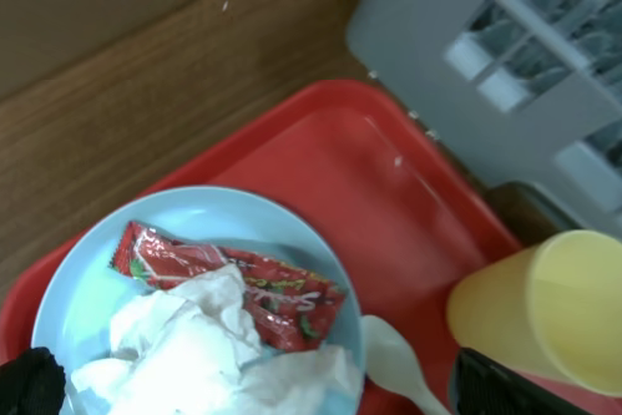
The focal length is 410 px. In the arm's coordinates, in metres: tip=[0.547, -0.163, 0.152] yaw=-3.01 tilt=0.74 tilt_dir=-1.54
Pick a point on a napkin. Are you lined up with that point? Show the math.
Napkin: at (193, 390)
Where the gripper would land if it went straight down: (231, 353)
Gap right in the picture: about -0.020 m
Gap up in the picture: about -0.020 m
Picture right, in the arm's axes = (cos(yaw), sin(yaw)) = (cos(-3.01), sin(-3.01)) = (-0.991, -0.131)
Picture up, in the arm's axes = (-sin(yaw), cos(yaw)) = (0.131, -0.991)
Move = gap right * picture right + gap up * picture up = -0.020 * (-0.991, -0.131) + (-0.020) * (0.131, -0.991) = (0.017, 0.022) m
Goal = tip + move = (0.547, -0.163) + (0.017, 0.022) = (0.564, -0.141) m
Distance to move = sqrt(0.017^2 + 0.022^2) = 0.028 m
Lined up (within 0.02 m)? 0.028 >= 0.02, so no
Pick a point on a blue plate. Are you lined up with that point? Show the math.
Blue plate: at (221, 216)
Where the gripper would land if it went straight down: (231, 353)
Gap right in the picture: about -0.008 m
Gap up in the picture: about 0.085 m
Picture right, in the arm's axes = (cos(yaw), sin(yaw)) = (cos(-3.01), sin(-3.01)) = (-0.991, -0.131)
Picture up, in the arm's axes = (-sin(yaw), cos(yaw)) = (0.131, -0.991)
Move = gap right * picture right + gap up * picture up = -0.008 * (-0.991, -0.131) + 0.085 * (0.131, -0.991) = (0.019, -0.083) m
Goal = tip + move = (0.547, -0.163) + (0.019, -0.083) = (0.566, -0.246) m
Distance to move = sqrt(0.019^2 + (-0.083)^2) = 0.085 m
Lined up (within 0.02 m)? 0.085 >= 0.02, so no
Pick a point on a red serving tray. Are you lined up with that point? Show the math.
Red serving tray: at (334, 155)
Where the gripper would land if it went straight down: (231, 353)
Gap right in the picture: about 0.071 m
Gap up in the picture: about 0.136 m
Picture right, in the arm's axes = (cos(yaw), sin(yaw)) = (cos(-3.01), sin(-3.01)) = (-0.991, -0.131)
Picture up, in the arm's axes = (-sin(yaw), cos(yaw)) = (0.131, -0.991)
Move = gap right * picture right + gap up * picture up = 0.071 * (-0.991, -0.131) + 0.136 * (0.131, -0.991) = (-0.053, -0.144) m
Goal = tip + move = (0.547, -0.163) + (-0.053, -0.144) = (0.494, -0.307) m
Distance to move = sqrt((-0.053)^2 + (-0.144)^2) = 0.153 m
Lined up (within 0.02 m)? 0.153 >= 0.02, so no
